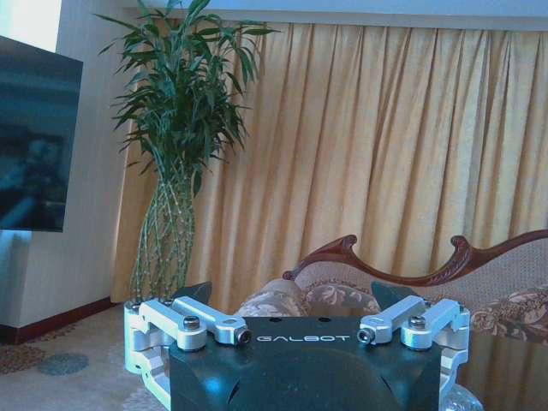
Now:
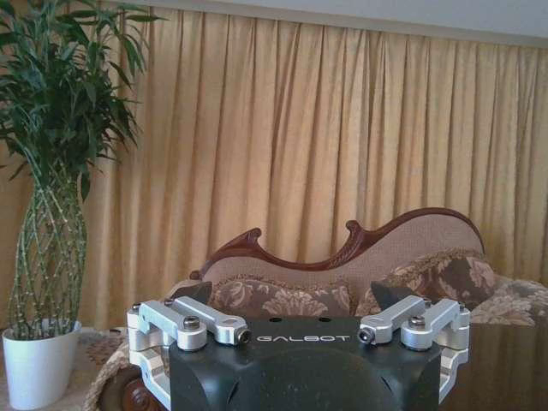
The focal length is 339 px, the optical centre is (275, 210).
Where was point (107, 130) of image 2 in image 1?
[219, 134]
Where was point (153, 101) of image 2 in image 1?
[260, 108]
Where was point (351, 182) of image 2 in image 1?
[459, 196]
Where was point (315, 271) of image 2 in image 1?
[412, 286]
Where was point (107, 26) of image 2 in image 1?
[227, 41]
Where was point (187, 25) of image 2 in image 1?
[297, 36]
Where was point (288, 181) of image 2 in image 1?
[387, 191]
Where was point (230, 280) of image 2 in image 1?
[323, 283]
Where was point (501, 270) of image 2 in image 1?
out of view
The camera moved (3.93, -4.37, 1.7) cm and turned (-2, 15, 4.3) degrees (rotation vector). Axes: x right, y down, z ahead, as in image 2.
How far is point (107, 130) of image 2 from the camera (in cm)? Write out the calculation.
In image 1: (219, 134)
Lens distortion: small
With the camera's turn undone = (219, 134) rotated by (2, -15, -4.3) degrees = (114, 123)
Disparity in x = 114 - 107 = 7 px, too small to triangulate
Depth: about 201.2 cm
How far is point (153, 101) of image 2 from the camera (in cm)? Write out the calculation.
In image 1: (260, 108)
Lens distortion: small
With the camera's turn undone = (260, 108) rotated by (2, -15, -4.3) degrees = (158, 94)
Disparity in y = 94 - 101 = -7 px, too small to triangulate
Depth: about 235.9 cm
